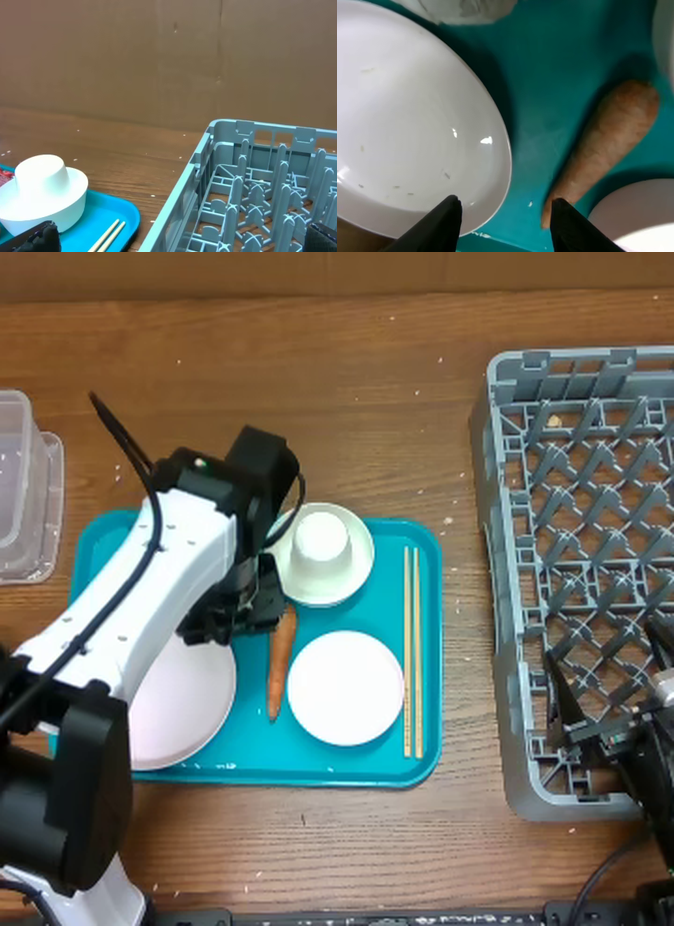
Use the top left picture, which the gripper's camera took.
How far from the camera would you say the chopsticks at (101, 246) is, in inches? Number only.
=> 12.6
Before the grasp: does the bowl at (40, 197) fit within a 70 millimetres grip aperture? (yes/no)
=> no
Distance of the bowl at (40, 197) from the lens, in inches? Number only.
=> 12.6
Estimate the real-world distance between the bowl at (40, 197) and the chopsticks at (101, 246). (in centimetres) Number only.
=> 9.6
